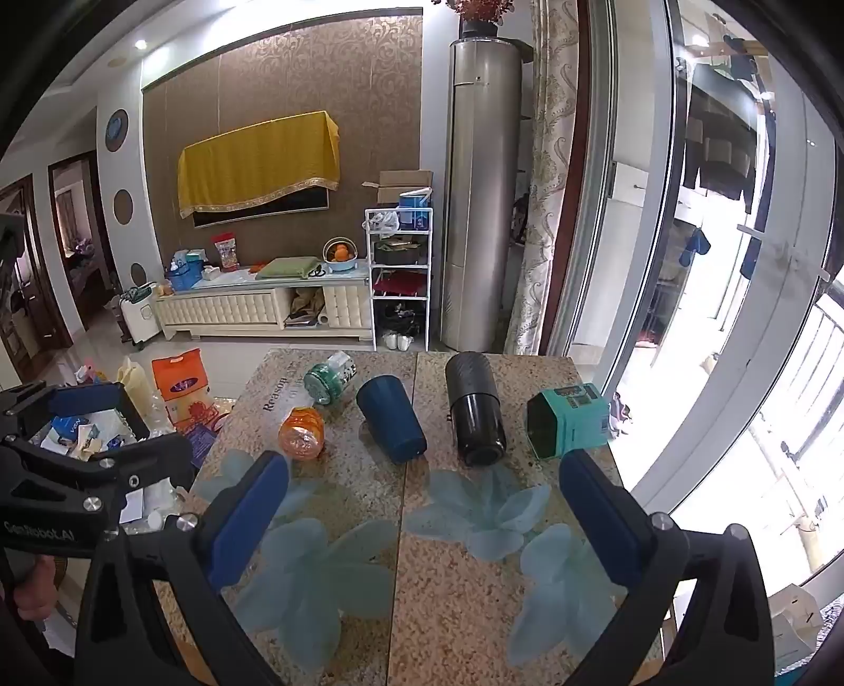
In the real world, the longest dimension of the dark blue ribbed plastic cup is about 127 millimetres.
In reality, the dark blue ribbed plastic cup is 68 millimetres wide.
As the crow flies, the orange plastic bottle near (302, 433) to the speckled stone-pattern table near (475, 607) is 304 millimetres.
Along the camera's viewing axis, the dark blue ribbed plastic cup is 420 millimetres out.
